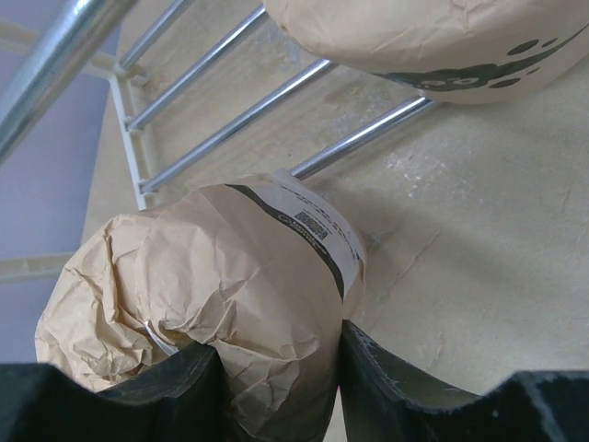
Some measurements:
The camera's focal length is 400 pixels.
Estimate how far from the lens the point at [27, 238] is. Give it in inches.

approximately 17.1 inches

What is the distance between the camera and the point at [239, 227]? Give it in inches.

approximately 4.3 inches

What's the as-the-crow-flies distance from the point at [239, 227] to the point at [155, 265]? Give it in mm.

approximately 24 millimeters

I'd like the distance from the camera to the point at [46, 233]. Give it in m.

approximately 0.446 meters

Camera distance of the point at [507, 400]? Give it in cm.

approximately 3.8 centimeters

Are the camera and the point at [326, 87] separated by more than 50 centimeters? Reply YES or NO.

NO

